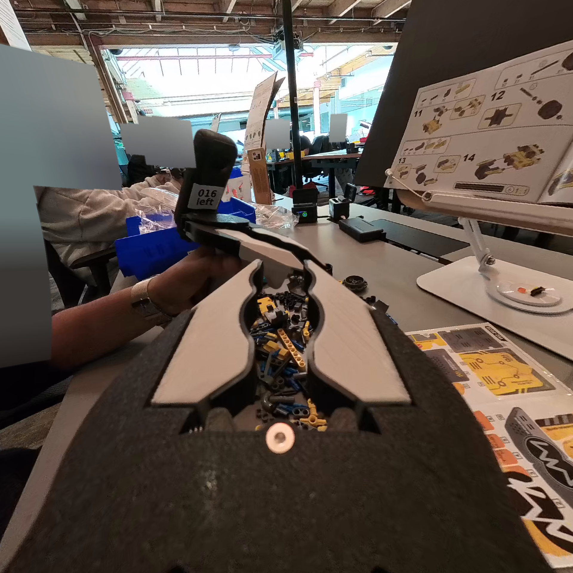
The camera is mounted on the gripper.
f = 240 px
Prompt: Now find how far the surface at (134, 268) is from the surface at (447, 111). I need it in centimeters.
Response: I get 55.8 cm.

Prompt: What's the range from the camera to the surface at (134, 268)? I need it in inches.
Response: Depth: 18.8 in.

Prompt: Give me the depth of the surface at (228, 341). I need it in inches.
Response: The camera is 3.2 in from the surface at (228, 341).

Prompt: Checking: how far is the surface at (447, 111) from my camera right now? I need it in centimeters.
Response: Maybe 28.9 cm.

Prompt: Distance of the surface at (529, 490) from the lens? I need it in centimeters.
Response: The surface at (529, 490) sits about 16.0 cm away.

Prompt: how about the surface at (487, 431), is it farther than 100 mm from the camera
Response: yes

